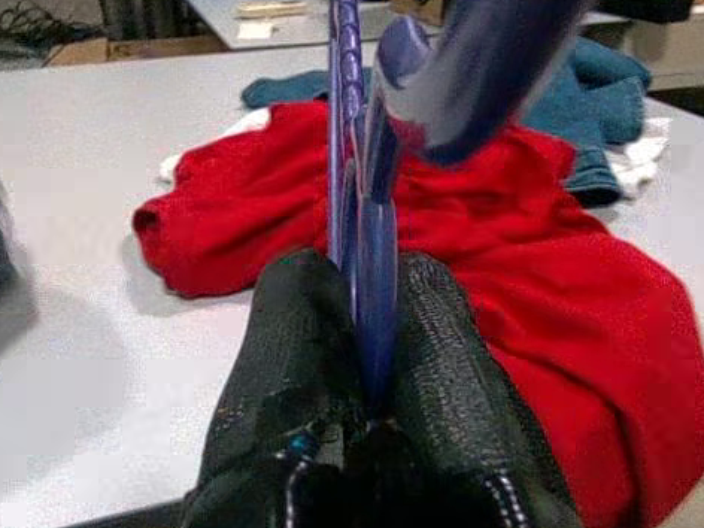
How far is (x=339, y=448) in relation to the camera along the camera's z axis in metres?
0.06

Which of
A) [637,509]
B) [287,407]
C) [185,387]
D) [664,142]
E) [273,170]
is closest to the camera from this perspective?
[287,407]

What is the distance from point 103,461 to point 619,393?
0.20m

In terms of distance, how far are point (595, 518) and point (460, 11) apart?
0.720ft

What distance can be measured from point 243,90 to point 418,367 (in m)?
0.59

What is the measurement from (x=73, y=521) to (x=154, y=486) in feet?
0.10

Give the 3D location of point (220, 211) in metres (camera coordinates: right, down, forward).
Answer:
(-0.075, -0.029, 0.341)

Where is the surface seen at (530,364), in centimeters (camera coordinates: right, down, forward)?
(7.0, 4.0, 24.8)

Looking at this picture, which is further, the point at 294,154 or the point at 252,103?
the point at 252,103

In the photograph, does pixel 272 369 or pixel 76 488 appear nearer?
pixel 272 369

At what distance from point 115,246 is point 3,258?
93 mm

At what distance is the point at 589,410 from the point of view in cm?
22.6

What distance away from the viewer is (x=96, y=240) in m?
0.38

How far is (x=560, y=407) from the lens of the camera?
0.746ft

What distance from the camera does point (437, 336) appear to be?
0.220 feet

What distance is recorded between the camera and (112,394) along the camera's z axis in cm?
27.0

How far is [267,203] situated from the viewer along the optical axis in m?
0.34

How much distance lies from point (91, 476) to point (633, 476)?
20.1 centimetres

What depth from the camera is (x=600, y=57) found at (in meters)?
0.57

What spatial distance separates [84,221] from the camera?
1.316 feet

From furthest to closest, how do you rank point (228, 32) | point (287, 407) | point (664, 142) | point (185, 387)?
1. point (228, 32)
2. point (664, 142)
3. point (185, 387)
4. point (287, 407)

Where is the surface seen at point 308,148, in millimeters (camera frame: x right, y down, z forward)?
(-28, -71, 374)

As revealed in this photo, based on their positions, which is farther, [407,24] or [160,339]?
[160,339]
